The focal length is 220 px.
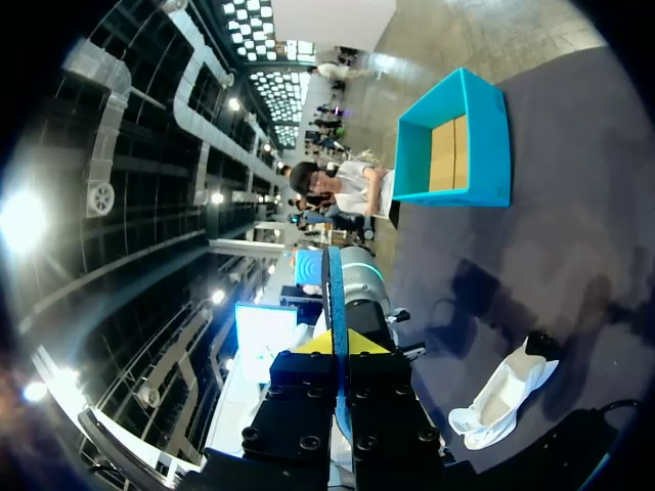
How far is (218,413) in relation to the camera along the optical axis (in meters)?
2.140

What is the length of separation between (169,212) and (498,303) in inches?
231.22

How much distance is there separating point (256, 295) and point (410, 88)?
23.317 ft

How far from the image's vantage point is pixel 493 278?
394 mm

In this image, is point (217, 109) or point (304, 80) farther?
point (304, 80)

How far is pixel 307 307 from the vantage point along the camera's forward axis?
15.446ft

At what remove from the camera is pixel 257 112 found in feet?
20.857

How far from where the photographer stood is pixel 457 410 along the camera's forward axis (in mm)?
260

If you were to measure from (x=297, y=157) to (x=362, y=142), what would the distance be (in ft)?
10.323

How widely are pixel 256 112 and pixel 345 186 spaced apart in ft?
23.962

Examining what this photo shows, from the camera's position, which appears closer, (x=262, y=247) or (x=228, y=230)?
(x=262, y=247)

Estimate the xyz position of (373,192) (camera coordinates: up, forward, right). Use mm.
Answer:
(455, 1619, 241)

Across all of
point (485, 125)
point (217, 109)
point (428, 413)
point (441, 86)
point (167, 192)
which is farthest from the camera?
point (217, 109)

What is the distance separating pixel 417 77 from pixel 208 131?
534.5cm

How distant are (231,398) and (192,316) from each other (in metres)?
3.115

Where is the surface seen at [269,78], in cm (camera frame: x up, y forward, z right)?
(590.9, 527.4, -246.2)

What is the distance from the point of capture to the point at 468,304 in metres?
0.469

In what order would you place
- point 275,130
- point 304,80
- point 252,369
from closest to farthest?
point 252,369 < point 304,80 < point 275,130

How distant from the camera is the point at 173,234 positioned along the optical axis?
416.4cm

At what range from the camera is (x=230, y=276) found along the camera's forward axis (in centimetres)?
656.8

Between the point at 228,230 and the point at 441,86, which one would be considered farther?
the point at 228,230

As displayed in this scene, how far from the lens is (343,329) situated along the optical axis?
0.097 m

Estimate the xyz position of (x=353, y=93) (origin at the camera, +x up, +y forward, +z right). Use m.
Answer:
(5.151, 5.655, 0.381)
